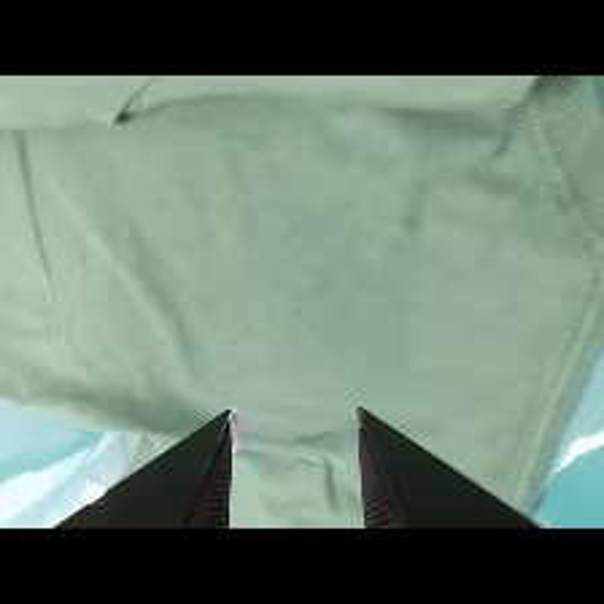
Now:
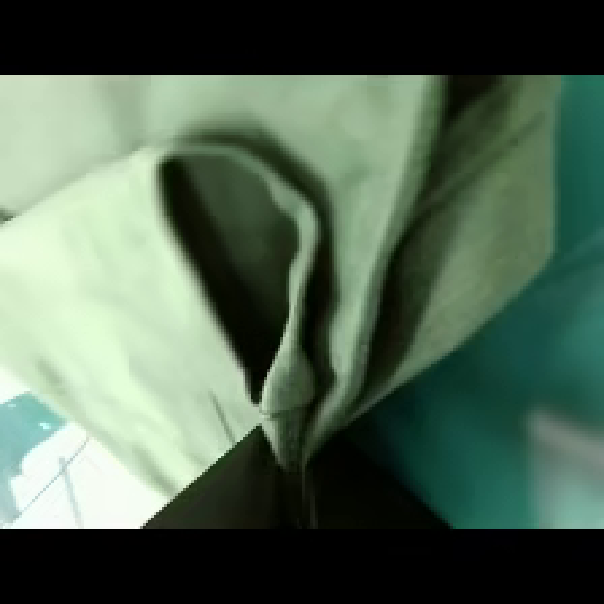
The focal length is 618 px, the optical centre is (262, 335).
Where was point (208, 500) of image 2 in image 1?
on the gripper
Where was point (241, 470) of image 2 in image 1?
on the gripper
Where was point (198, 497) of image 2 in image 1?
on the gripper
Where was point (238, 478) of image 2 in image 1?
on the gripper
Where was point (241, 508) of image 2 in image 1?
on the gripper
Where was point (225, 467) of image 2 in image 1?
on the gripper
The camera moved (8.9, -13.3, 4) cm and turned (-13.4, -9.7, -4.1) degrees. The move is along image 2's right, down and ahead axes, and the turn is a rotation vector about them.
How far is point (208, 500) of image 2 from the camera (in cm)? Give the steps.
Same point in image 1: it moves with the camera, so can't triangulate
Depth by eye ≈ 11.4 cm
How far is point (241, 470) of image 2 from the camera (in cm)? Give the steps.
Same point in image 1: it moves with the camera, so can't triangulate
Depth by eye ≈ 12.6 cm
